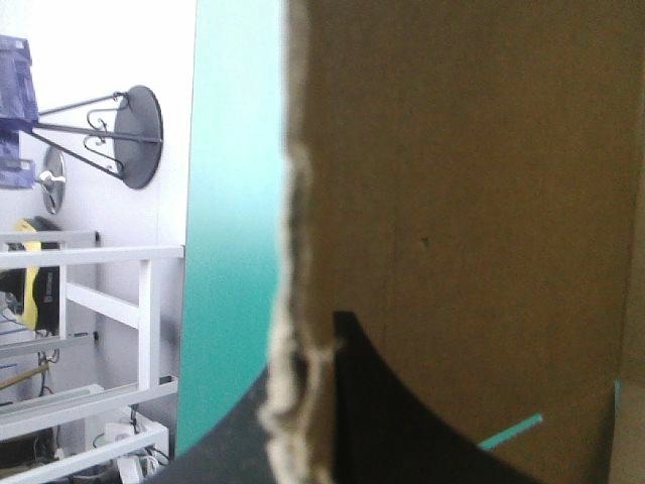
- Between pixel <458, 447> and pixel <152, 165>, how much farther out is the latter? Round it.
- Around 2.5 meters, I think.
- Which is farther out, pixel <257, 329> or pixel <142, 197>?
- Pixel <142, 197> is further.
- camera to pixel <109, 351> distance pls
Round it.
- 2.9 meters, roughly.
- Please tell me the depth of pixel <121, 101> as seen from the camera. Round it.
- Roughly 2.7 meters.
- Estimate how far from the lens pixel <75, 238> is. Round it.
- The depth is 3.0 meters.
